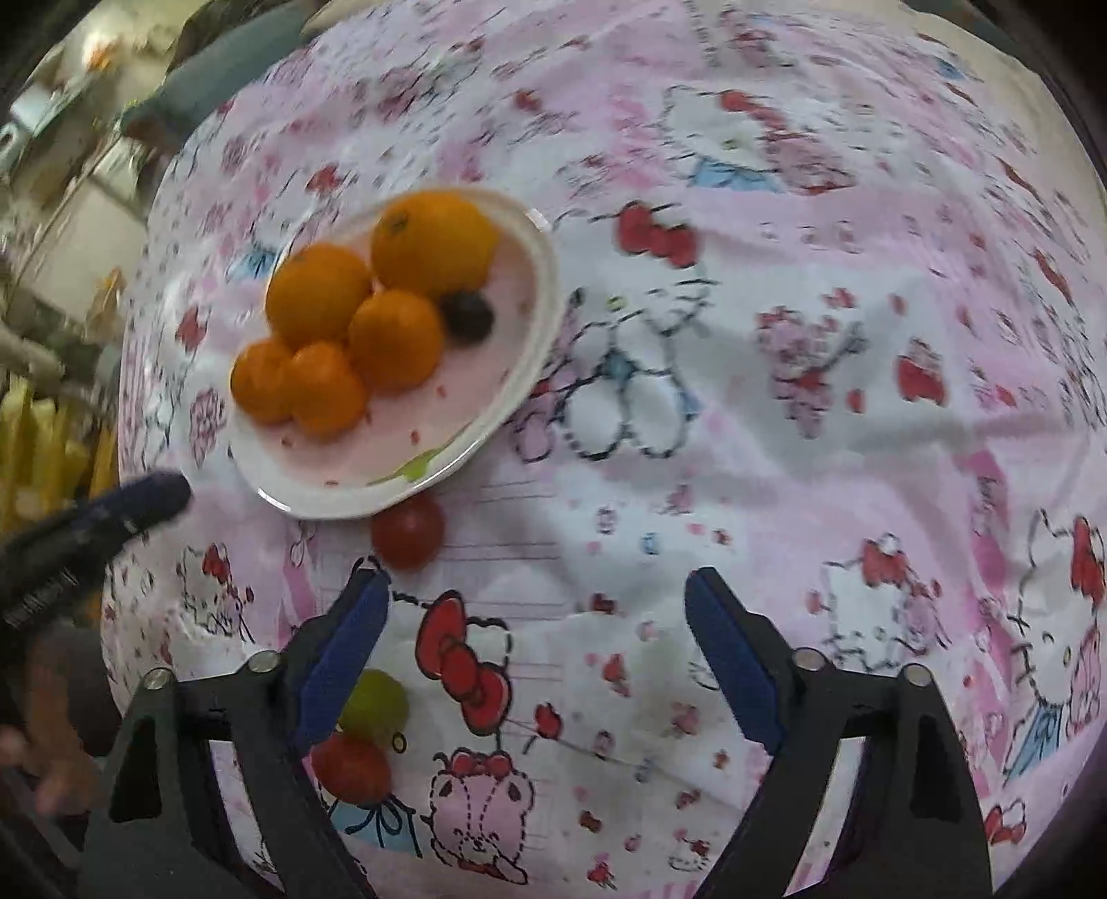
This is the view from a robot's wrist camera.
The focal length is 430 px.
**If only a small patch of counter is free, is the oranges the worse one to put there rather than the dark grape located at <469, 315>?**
yes

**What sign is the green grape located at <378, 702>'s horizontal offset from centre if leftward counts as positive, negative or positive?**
positive

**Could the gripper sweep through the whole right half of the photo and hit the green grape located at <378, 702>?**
no

